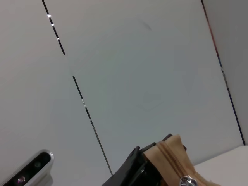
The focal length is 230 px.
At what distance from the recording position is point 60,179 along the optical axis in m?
0.63

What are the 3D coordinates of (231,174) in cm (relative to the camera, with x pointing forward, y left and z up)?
(60.4, -26.6, -20.6)

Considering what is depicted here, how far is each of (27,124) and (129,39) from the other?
1.107 ft

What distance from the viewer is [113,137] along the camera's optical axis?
0.64 m

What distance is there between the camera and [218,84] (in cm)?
67.3

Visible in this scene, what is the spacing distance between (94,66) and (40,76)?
13.4 centimetres

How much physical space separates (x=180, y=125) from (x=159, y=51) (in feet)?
0.72

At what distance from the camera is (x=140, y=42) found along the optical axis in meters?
0.61

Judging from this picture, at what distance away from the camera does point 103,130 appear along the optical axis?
63.3 cm

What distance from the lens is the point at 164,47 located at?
628 mm

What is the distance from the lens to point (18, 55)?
0.56 meters

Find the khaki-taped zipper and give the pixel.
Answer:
[170,155]

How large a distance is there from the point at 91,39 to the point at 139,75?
0.16 m

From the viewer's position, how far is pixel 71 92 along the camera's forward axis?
0.60 metres

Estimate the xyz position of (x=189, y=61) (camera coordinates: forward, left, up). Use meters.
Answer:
(0.647, -0.171, 0.090)
